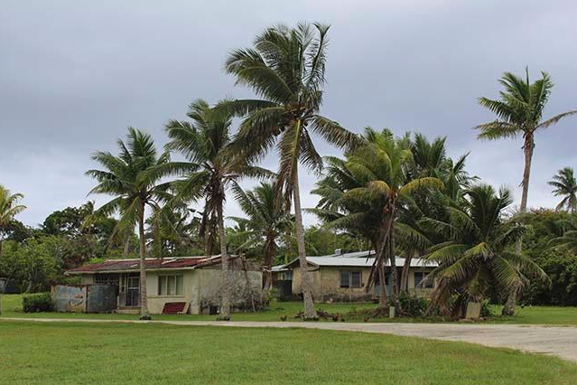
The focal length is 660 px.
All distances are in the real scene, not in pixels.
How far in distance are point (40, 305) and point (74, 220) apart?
42259 mm

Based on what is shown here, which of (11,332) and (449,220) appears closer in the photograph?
(11,332)

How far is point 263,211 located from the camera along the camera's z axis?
36.3 m

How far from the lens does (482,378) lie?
9522 millimetres

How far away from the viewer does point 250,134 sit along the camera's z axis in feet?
84.4

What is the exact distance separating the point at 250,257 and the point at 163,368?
119 ft

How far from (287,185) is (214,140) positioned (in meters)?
3.97

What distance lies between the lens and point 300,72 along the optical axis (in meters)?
25.5

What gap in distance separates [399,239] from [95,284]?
19.1 meters

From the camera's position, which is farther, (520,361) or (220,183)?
(220,183)

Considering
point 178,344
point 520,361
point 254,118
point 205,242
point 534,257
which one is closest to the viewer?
point 520,361

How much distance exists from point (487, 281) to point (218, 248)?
80.4ft

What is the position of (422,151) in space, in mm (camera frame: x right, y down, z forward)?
(6546, -2013, 32531)

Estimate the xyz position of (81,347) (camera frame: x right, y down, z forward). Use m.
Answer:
(-4.51, 3.38, 14.44)

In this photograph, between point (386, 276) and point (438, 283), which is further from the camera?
point (386, 276)

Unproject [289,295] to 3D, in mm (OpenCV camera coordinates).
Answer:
(63, 7275, 46659)

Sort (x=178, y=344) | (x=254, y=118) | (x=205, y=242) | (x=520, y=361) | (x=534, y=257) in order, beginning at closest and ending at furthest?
(x=520, y=361) < (x=178, y=344) < (x=254, y=118) < (x=205, y=242) < (x=534, y=257)

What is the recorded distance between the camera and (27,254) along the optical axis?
5325 centimetres

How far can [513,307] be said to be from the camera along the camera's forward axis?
1097 inches

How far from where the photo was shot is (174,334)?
17802 mm

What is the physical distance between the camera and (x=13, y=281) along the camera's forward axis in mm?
56172

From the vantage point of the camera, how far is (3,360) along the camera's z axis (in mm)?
12360

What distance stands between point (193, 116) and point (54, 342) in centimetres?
1352
